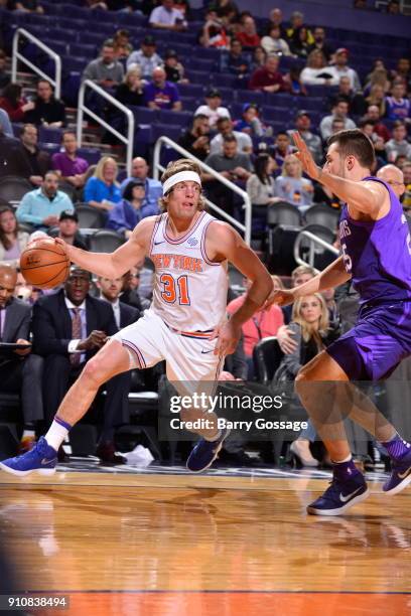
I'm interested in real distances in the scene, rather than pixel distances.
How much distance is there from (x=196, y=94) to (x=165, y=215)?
402 inches

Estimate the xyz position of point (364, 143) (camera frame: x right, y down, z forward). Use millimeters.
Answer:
(807, -838, 5277)

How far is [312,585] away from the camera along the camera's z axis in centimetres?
368

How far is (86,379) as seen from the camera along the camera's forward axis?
225 inches

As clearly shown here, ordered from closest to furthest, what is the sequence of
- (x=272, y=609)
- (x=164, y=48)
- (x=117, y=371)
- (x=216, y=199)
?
(x=272, y=609) → (x=117, y=371) → (x=216, y=199) → (x=164, y=48)

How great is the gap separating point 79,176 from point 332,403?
7.34m

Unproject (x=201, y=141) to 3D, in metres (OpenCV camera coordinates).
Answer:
(-0.05, -2.13, 13.27)

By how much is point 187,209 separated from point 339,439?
1559 mm

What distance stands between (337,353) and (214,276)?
3.70 ft

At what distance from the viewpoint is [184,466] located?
7.79 metres

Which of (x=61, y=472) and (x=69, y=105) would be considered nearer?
(x=61, y=472)

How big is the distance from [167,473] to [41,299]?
6.04 ft

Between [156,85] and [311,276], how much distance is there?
264 inches

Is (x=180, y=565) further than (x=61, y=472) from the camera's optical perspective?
No

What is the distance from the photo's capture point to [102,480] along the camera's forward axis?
6.55 meters

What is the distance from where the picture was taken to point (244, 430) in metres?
8.23

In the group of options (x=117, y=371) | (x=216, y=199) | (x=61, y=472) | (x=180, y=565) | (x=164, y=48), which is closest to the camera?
(x=180, y=565)

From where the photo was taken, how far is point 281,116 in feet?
53.9

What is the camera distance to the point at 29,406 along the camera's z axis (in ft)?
25.7

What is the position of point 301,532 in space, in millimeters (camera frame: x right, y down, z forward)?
(451, 1055, 4863)

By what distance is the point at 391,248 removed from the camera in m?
5.15

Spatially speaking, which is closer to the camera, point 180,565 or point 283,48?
point 180,565

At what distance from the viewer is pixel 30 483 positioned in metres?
6.08
